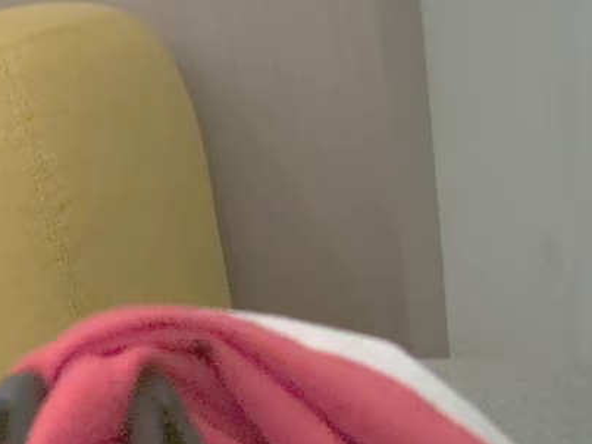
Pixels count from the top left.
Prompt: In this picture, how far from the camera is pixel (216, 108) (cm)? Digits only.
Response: 81.4

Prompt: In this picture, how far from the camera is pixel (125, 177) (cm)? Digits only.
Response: 62.5

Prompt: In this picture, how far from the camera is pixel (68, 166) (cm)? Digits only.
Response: 56.5

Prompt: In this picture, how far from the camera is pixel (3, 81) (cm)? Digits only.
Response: 55.0

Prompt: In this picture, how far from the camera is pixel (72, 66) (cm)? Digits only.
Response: 59.5

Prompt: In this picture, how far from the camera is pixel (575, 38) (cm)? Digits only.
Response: 95.2

